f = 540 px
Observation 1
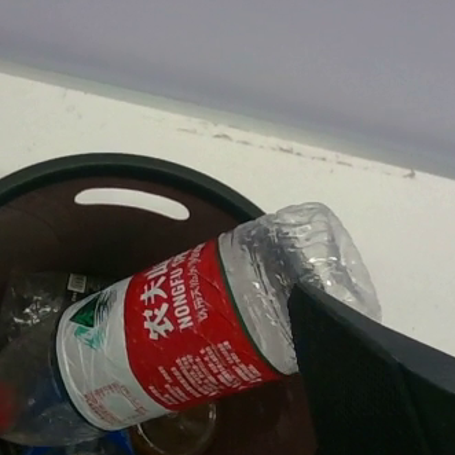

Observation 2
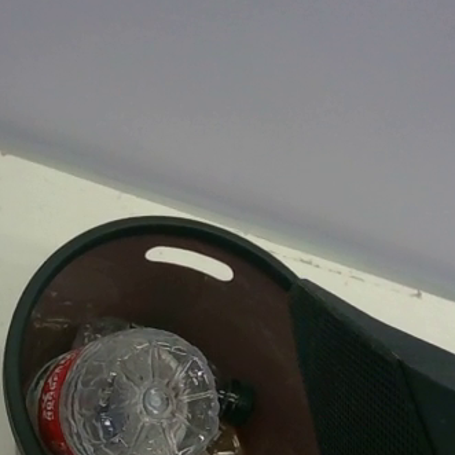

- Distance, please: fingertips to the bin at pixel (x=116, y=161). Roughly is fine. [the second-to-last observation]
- 13 cm
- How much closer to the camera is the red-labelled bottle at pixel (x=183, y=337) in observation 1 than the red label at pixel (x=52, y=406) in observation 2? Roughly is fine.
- 4 cm
